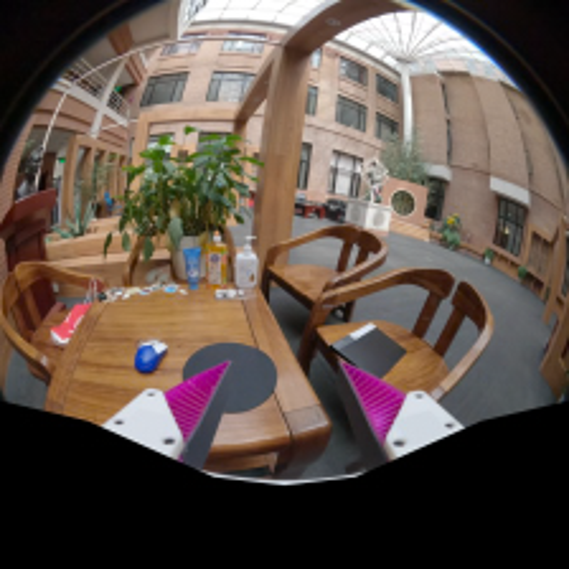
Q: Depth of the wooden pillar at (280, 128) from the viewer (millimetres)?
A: The camera is 1517 millimetres from the wooden pillar at (280, 128).
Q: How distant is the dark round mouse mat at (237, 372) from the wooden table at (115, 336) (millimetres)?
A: That's roughly 375 millimetres.
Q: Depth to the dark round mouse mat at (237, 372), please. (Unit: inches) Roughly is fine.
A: Maybe 18 inches.
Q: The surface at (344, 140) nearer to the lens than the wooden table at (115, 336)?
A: Nope.
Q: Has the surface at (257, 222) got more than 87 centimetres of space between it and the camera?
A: Yep.
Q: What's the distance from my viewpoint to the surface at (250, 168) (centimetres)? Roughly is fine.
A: Around 537 centimetres.
